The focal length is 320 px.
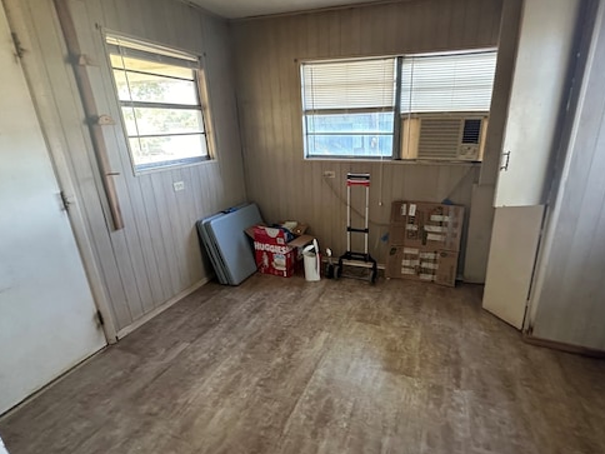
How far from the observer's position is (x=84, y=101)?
235 cm

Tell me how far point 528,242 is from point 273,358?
6.76 ft

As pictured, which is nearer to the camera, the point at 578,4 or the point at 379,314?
the point at 578,4

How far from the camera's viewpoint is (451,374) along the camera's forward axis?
2.02m

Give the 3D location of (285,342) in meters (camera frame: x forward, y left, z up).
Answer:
(2.48, 0.11, -0.89)

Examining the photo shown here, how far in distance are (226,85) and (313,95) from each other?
935 mm

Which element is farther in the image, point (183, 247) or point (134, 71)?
point (183, 247)

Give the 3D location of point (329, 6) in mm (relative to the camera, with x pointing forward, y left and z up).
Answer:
(3124, -276, 2069)

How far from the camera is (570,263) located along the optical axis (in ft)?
6.60

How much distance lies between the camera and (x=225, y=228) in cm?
348

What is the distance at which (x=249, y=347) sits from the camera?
2.46m

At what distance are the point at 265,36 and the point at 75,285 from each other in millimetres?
2876

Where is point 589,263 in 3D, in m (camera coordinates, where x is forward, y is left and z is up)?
(1.96, -1.89, -0.24)

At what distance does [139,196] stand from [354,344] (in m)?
2.09

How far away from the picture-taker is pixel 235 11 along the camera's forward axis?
329 cm

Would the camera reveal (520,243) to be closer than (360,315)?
Yes

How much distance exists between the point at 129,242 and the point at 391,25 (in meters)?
2.97

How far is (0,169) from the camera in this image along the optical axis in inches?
78.3

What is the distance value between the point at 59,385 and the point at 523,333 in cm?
328

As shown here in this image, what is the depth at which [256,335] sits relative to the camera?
8.47 feet

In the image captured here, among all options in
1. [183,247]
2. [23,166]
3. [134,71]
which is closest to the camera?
[23,166]

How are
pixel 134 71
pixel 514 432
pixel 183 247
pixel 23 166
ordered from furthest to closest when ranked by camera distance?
pixel 183 247 → pixel 134 71 → pixel 23 166 → pixel 514 432

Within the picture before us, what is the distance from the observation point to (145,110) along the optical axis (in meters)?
2.84
